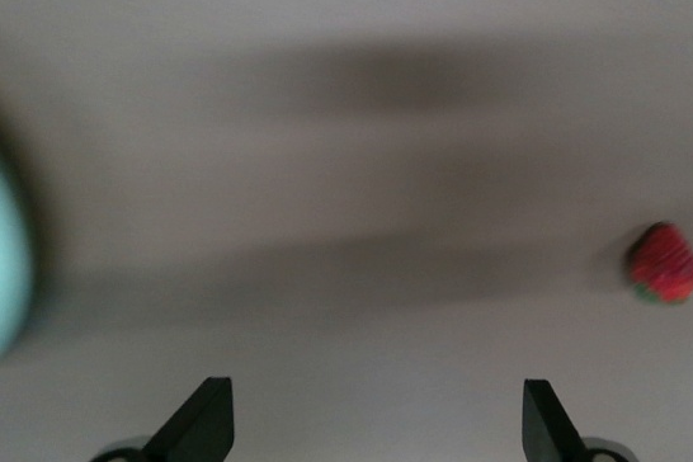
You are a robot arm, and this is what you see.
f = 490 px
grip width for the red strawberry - 3.3 cm
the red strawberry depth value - 23.8 cm
